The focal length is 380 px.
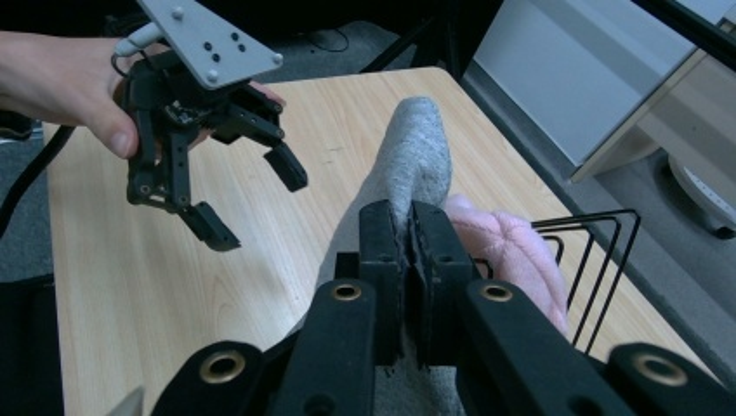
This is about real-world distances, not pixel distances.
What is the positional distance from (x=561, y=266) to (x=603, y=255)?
0.076 m

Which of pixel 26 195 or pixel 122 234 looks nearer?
pixel 122 234

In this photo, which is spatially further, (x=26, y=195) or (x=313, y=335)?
(x=26, y=195)

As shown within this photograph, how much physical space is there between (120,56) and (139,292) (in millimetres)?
213

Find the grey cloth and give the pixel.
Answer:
[408,160]

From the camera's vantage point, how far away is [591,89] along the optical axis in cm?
135.0

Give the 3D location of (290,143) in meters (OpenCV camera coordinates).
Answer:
(-0.101, -0.085, 0.497)

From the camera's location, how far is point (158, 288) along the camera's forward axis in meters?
0.348

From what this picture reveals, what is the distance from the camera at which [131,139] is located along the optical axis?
228mm

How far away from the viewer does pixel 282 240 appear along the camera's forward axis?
40.8 centimetres

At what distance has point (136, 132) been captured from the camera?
23.1 centimetres

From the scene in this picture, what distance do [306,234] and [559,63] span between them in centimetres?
141.1

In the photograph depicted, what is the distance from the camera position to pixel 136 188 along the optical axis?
22.6cm

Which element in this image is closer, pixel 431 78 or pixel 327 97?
pixel 327 97

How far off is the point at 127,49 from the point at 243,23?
145.9 centimetres

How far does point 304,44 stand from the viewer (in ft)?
5.558

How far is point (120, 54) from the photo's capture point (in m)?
0.220

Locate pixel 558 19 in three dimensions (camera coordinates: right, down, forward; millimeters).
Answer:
(708, -698, 1389)

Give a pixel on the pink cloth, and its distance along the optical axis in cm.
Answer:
[511, 252], 22.4 cm
